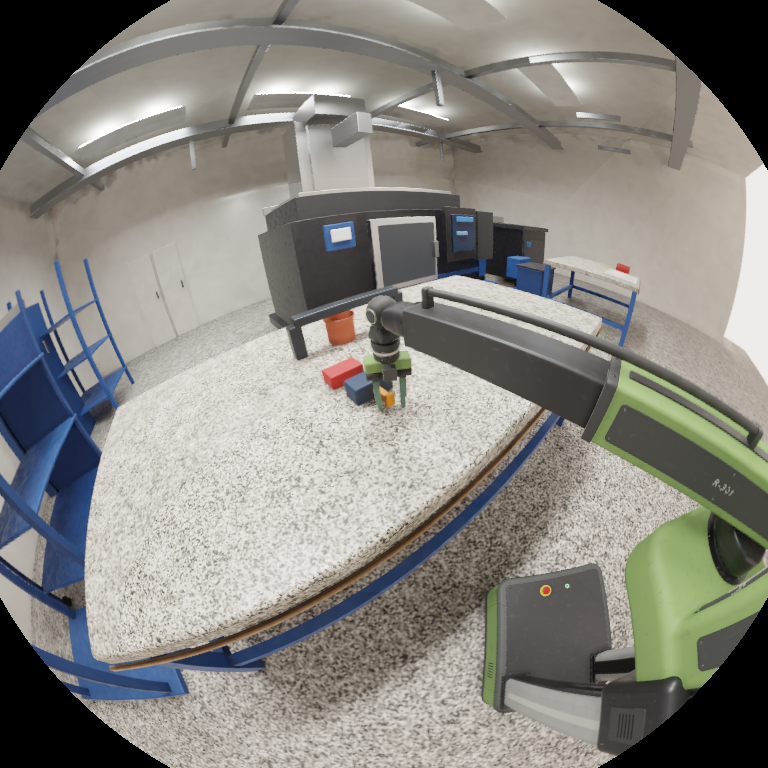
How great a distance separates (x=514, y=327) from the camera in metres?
0.37

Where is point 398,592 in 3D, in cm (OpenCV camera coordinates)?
(6.6, 95.1, 94.6)

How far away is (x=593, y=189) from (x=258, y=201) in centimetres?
801.9

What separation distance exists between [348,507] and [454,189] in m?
9.89

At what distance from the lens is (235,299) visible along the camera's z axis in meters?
5.02

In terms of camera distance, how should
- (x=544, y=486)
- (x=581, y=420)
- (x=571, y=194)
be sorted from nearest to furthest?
(x=581, y=420) < (x=544, y=486) < (x=571, y=194)

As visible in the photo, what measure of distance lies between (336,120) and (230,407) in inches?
157.57

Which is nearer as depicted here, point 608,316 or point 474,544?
point 474,544

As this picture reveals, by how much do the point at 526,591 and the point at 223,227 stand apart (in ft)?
21.53

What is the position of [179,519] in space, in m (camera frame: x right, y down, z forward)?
(-0.489, 0.324, 0.441)

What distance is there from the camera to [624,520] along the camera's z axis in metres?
0.94

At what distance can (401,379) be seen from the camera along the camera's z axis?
25.78 inches

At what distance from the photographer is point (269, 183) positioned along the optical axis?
421.0 cm

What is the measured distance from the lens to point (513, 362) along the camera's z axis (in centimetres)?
33.1

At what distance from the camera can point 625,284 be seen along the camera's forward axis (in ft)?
6.93

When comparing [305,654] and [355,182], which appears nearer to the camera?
[305,654]

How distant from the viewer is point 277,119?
269.1cm

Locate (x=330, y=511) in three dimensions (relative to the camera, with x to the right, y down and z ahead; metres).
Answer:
(-0.107, 0.255, 0.480)

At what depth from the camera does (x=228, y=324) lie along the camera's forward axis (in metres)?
4.37

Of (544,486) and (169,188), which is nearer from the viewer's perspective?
(544,486)

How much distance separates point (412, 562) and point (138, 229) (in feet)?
21.40

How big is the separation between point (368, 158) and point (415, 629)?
5030 millimetres

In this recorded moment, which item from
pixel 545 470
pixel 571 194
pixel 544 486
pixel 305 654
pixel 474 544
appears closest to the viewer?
pixel 305 654
